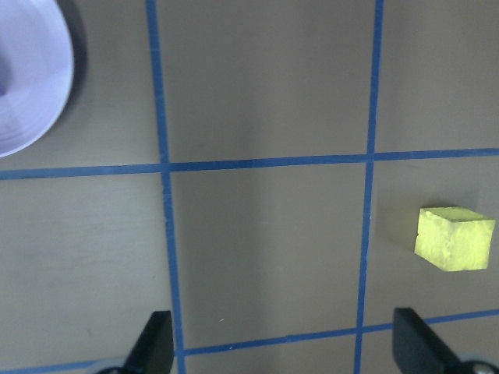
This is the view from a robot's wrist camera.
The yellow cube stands 6 cm high.
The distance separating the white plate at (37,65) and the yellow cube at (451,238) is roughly 47 cm.
